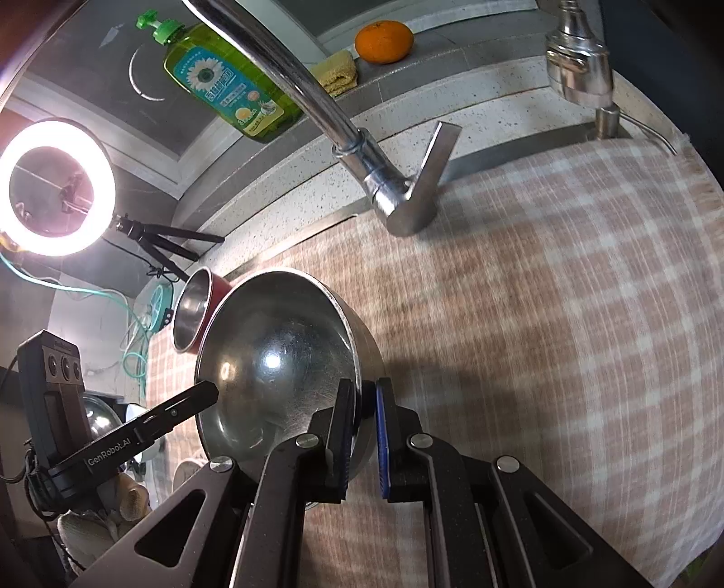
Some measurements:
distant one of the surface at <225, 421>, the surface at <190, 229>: surface at <190, 229>
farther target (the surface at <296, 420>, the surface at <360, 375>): surface at <296, 420>
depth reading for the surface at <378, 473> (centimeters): 19
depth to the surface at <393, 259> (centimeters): 23
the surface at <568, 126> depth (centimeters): 20
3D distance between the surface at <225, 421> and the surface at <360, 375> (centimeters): 13
